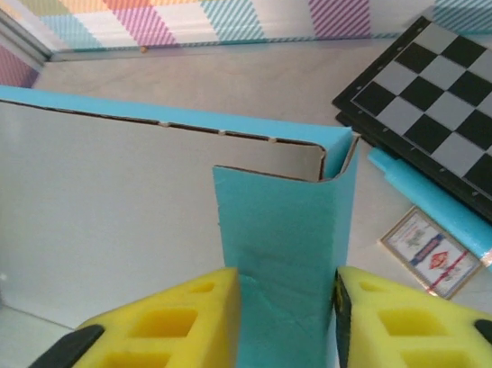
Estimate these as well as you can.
- My fingers vs the black-and-grey checkerboard located at (x=481, y=122): how far apart, left to right? [centimeters]
- It comes to 22.5 centimeters to the right.
- My fingers vs the small printed card located at (x=440, y=262): how far apart, left to right? [centimeters]
- It comes to 16.5 centimeters to the right.
- What's the z-distance of the black-and-grey checkerboard located at (x=481, y=122) from the camera? [centimeters]
- The black-and-grey checkerboard located at (x=481, y=122) sits about 39.8 centimeters away.
